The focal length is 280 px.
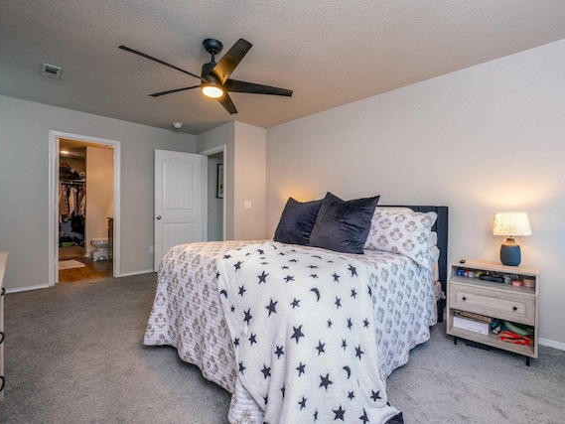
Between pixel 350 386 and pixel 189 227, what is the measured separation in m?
4.34

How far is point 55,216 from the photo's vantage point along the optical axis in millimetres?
4068

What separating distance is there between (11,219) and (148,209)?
5.32ft

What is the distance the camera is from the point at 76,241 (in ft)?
24.4

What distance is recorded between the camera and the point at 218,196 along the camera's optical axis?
557cm

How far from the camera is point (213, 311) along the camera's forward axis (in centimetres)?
173

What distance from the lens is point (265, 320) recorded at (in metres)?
1.37

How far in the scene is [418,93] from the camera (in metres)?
2.91

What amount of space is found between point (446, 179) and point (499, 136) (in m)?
0.55

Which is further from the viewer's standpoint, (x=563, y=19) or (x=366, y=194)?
(x=366, y=194)

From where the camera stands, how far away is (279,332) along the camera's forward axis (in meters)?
1.31

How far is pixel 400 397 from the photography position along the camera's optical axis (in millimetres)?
1613

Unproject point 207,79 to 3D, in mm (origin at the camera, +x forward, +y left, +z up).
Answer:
(2183, 570, 1005)

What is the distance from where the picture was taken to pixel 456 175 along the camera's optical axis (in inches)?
105

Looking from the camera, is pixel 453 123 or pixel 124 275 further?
pixel 124 275

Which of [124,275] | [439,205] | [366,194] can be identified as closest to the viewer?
[439,205]

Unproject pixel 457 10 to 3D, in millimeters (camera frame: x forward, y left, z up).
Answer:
(1848, -1176, 1353)

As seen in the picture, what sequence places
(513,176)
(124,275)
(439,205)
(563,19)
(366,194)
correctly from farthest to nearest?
(124,275)
(366,194)
(439,205)
(513,176)
(563,19)

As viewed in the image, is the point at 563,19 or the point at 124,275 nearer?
the point at 563,19

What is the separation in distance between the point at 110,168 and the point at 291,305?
21.6ft

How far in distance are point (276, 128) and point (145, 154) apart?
7.22ft

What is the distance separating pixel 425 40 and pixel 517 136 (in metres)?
1.13

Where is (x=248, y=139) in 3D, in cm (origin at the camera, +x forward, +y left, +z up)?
(453, 53, 115)
